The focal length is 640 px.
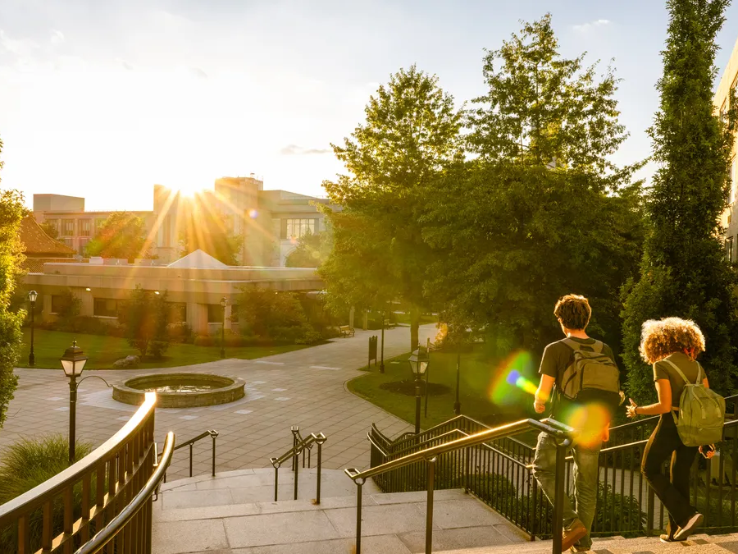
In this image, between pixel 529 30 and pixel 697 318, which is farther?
pixel 529 30

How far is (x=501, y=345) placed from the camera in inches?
813

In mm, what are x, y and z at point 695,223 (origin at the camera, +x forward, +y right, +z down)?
(15147, 7628, -1246)

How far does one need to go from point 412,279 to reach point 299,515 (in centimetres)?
1713

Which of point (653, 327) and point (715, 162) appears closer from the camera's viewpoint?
point (653, 327)

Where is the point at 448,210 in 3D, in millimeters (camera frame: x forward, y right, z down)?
(20827, 2585, -2153)

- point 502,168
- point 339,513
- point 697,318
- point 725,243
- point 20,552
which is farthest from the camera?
point 725,243

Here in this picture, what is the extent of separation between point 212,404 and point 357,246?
8491 millimetres

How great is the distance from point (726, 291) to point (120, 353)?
28182 mm

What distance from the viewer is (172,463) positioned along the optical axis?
1495 centimetres

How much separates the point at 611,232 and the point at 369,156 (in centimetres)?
1190

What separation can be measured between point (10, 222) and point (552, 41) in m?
16.6

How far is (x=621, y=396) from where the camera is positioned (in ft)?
16.6

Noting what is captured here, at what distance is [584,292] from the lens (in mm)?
20703

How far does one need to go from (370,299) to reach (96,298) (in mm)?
26096

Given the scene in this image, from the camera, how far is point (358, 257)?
26544 millimetres

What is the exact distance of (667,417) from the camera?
5175 millimetres

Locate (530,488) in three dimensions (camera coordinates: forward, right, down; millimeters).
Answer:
(7237, 1807, 2374)

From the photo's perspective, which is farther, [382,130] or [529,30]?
[382,130]

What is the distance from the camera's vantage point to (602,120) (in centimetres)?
2038

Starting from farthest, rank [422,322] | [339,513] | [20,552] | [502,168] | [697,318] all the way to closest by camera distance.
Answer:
[422,322] → [502,168] → [697,318] → [339,513] → [20,552]

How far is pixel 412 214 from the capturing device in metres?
24.8

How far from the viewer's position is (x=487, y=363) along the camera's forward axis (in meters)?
28.4
